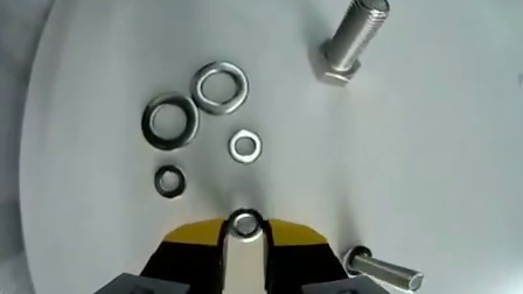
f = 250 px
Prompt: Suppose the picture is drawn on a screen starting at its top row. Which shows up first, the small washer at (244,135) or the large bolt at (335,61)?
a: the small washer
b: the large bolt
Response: b

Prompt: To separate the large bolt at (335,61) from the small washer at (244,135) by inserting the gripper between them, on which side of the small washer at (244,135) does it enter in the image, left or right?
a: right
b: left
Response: a

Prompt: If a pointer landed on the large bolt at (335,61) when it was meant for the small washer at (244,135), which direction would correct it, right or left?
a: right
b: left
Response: b

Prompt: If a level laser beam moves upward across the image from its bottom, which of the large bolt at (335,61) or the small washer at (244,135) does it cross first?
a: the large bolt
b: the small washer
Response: b

